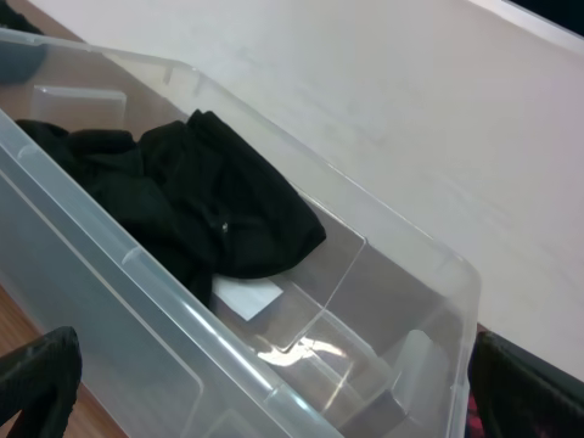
Is there more horizontal room between the container at (133,260) and the right edge of the photo than between it and the left edge?
Options: yes | no
yes
To set a cup down as far from the container at (133,260) as possible, which side of the image should it go on, left or right?
Options: right | left
right
